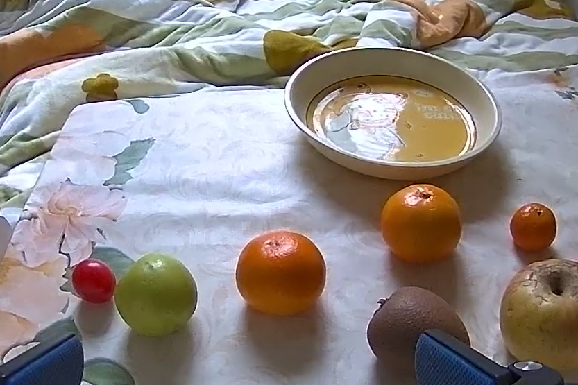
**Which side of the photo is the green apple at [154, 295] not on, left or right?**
right

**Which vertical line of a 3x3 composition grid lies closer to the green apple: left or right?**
left

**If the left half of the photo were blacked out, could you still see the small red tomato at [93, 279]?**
no

